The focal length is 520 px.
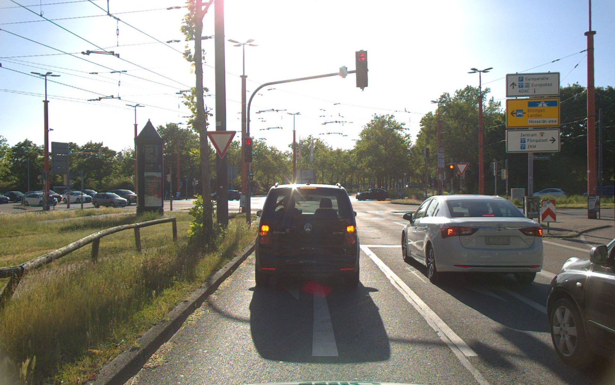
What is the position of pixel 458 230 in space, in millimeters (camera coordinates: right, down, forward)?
(2341, 630, 8293)

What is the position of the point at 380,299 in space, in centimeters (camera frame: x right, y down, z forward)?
(97, 151, 743)

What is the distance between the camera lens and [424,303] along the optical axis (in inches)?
284

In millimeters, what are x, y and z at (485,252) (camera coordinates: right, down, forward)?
(2706, 930, 8087)

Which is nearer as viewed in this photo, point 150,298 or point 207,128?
point 150,298

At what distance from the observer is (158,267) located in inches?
320

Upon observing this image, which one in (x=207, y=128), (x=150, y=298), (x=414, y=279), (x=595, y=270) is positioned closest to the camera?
(x=595, y=270)

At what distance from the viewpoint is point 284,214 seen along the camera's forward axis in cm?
965

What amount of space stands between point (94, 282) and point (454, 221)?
539cm

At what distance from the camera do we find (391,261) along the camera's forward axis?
11499mm

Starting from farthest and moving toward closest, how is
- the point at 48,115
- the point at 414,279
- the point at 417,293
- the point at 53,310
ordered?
the point at 48,115, the point at 414,279, the point at 417,293, the point at 53,310

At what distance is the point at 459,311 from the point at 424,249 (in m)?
2.27

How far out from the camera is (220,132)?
14.5 m

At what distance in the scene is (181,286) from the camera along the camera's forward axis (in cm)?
750

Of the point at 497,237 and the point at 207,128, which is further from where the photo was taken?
the point at 207,128

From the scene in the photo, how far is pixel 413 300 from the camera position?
741 centimetres

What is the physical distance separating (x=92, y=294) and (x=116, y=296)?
51cm

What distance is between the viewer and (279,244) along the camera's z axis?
795cm

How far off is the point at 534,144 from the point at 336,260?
56.7 feet

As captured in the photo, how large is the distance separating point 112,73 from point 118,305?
59.4 feet

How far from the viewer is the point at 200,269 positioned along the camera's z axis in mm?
8882

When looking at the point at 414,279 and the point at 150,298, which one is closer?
the point at 150,298

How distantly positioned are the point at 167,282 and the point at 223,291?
35.7 inches
